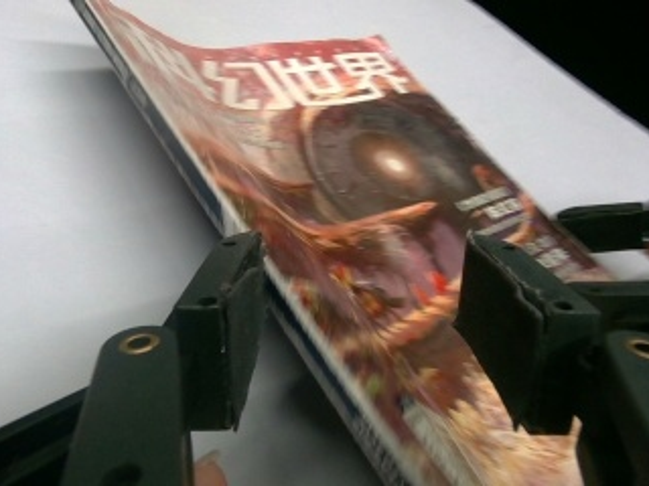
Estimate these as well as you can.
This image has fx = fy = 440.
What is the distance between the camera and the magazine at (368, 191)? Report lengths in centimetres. 19.7
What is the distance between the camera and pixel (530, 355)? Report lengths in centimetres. 7.3
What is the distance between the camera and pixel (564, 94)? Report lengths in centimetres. 42.9
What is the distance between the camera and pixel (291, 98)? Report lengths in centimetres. 21.7
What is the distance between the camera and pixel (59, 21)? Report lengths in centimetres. 21.0
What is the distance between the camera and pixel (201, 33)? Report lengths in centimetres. 25.2
